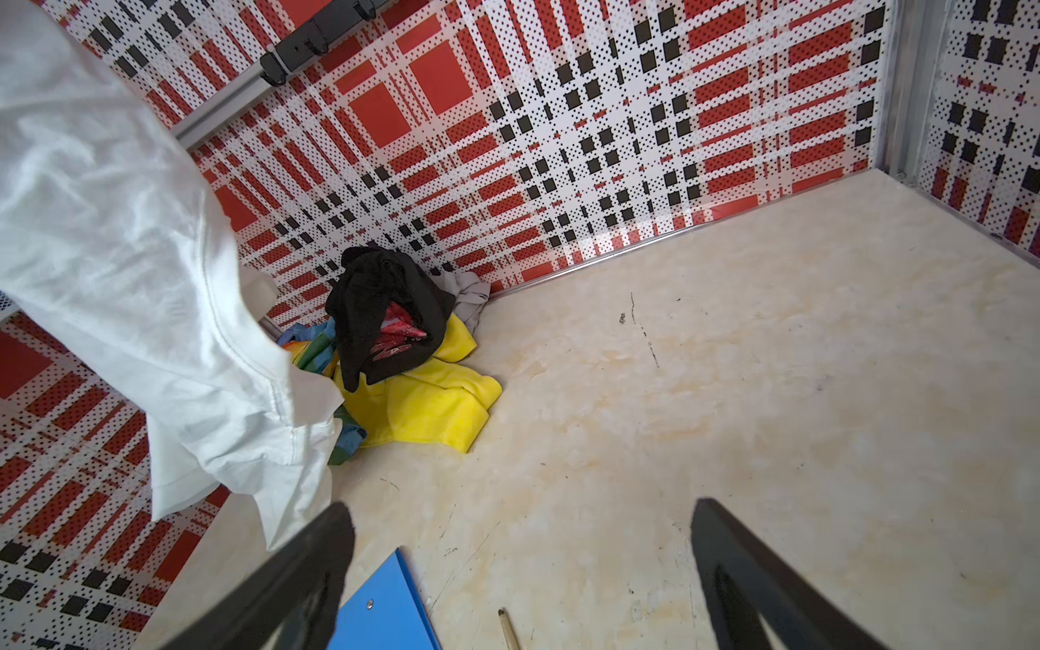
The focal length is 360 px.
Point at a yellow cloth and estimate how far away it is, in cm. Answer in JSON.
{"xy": [431, 404], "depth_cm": 51.6}
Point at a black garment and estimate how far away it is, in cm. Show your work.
Pixel: (381, 278)
Opposite edges: (376, 247), (406, 370)
Size in the image = √((406 - 376)² + (370 - 247)²) = 127 px
True size ≈ 19.0 cm
Depth = focal length × true size / size in the image = 360 × 19.0 / 127 = 53.9 cm
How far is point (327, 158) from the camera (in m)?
0.61
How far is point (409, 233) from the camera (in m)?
0.70
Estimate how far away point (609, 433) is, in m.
0.41
